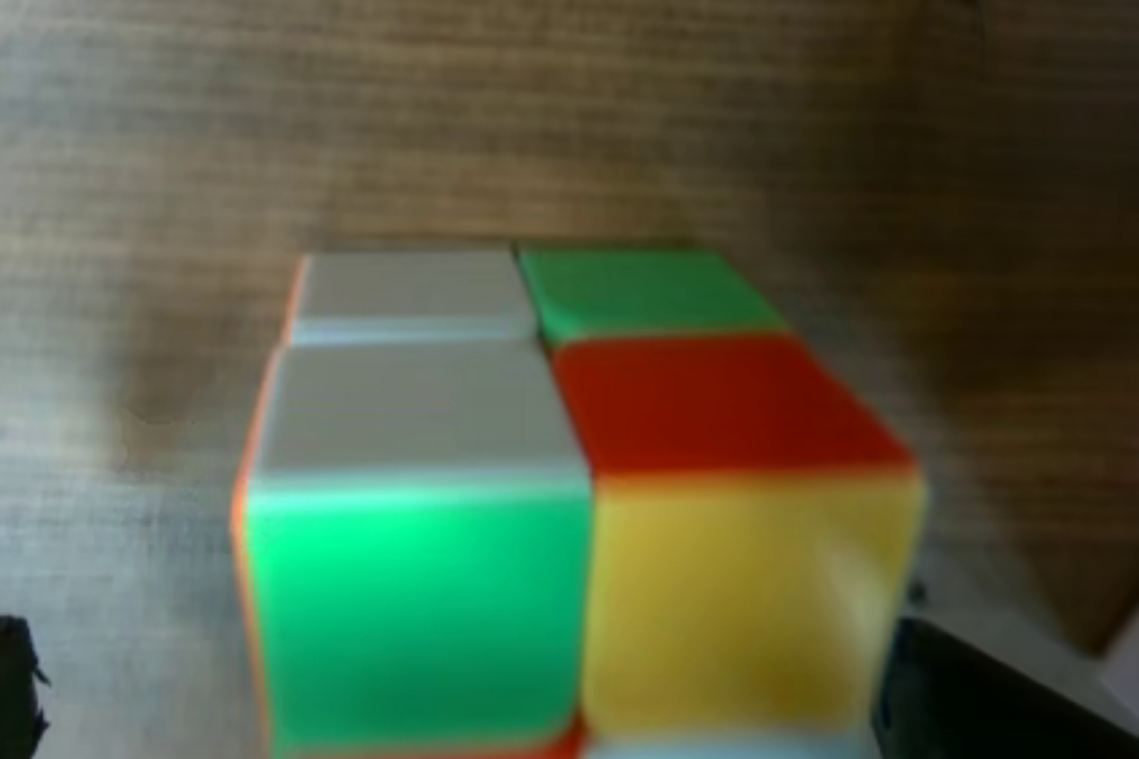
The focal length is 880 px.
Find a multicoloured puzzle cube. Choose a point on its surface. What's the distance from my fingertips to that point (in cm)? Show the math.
Where the fingertips would meet: pixel (450, 661), depth ≈ 9.5 cm
Multicoloured puzzle cube: pixel (576, 509), depth ≈ 5.9 cm
Forward = object depth − fingertip depth = 5.9 − 9.5 = -3.6 cm
Right of the fingertips ≈ 0.9 cm
Down from the fingertips ≈ -2.3 cm
Straight-line distance = √(forward² + right² + down²) = √((-3.6)² + 0.9² + (-2.3)²) = 4.4 cm
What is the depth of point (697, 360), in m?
0.076
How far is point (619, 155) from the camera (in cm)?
9.8
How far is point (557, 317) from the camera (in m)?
0.084
